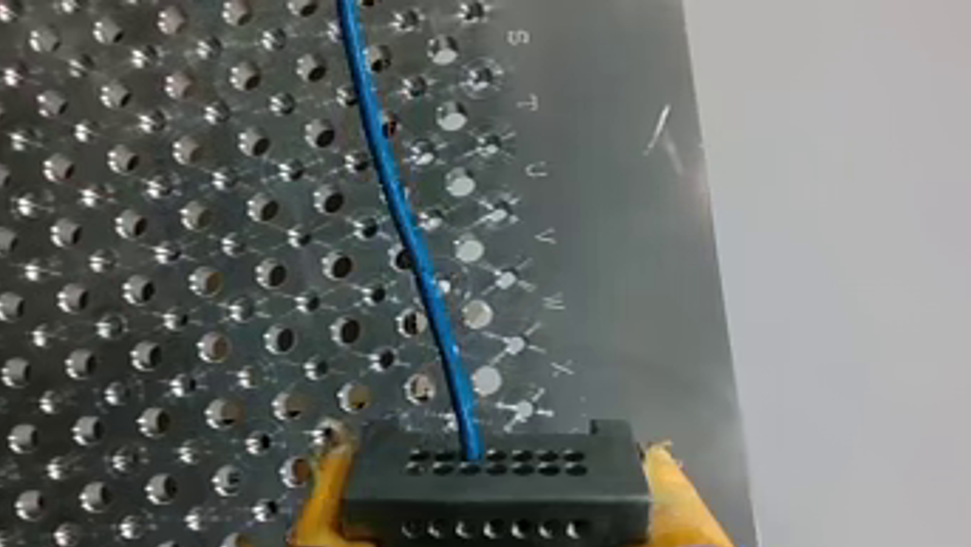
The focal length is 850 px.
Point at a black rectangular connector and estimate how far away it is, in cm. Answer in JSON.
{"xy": [547, 503], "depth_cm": 11.8}
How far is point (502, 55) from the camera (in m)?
0.258
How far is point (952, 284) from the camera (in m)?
0.255
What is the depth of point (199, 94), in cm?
26.1
